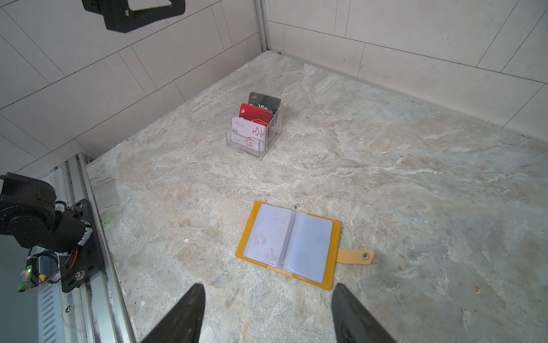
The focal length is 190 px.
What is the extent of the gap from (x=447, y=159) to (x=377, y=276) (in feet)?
0.849

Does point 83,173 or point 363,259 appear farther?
point 83,173

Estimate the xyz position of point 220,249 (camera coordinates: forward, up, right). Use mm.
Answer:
(346, -110, -78)

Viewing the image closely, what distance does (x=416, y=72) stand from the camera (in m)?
0.455

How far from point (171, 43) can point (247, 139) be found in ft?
1.374

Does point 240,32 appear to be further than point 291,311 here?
Yes

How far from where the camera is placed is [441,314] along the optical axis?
0.248 m

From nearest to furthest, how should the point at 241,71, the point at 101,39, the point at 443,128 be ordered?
the point at 443,128, the point at 101,39, the point at 241,71

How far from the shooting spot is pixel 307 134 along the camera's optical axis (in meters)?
0.460

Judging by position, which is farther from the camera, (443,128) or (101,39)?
(101,39)

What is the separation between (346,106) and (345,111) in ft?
0.065

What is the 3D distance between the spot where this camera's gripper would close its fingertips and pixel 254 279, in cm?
23.6

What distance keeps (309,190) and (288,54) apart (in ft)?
1.916

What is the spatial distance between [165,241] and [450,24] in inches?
26.71

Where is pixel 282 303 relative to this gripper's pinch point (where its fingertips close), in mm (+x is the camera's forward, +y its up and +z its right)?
(191, -114, 29)

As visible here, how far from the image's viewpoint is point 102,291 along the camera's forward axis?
13.50 inches

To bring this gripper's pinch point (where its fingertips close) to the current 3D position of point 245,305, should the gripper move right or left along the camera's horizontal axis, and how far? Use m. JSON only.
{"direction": "left", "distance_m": 0.028}

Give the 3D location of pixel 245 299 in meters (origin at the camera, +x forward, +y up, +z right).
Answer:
(0.297, -0.166, -0.030)

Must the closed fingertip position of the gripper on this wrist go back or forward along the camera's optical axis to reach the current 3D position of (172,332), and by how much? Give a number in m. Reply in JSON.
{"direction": "back", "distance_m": 0.031}

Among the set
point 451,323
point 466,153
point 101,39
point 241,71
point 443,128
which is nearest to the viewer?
point 451,323

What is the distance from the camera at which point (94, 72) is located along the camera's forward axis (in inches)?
20.50

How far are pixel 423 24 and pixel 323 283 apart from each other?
52.4 centimetres

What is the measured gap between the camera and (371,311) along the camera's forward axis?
0.858 ft

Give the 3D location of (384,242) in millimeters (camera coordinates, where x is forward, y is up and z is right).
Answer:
(305, -86, 191)

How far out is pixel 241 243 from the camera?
339mm

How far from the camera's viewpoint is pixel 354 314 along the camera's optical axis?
69 mm

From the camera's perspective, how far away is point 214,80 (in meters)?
0.733
